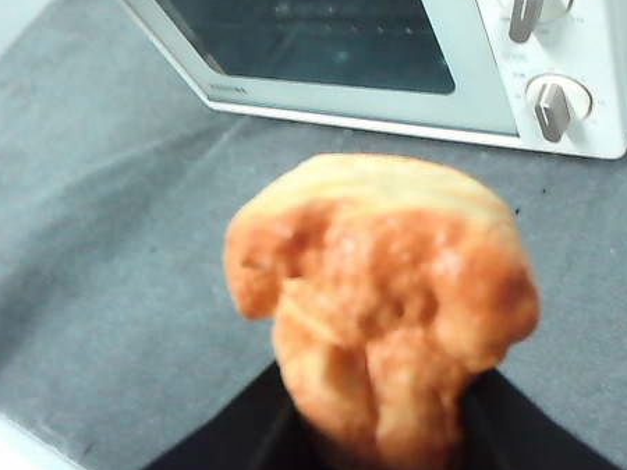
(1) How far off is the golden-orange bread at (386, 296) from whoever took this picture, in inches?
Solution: Roughly 3.3 inches.
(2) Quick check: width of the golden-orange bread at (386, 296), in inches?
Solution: Roughly 1.5 inches.
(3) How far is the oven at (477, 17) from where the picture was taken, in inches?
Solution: Roughly 12.9 inches.
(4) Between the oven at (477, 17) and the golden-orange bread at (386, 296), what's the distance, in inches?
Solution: Roughly 10.7 inches.
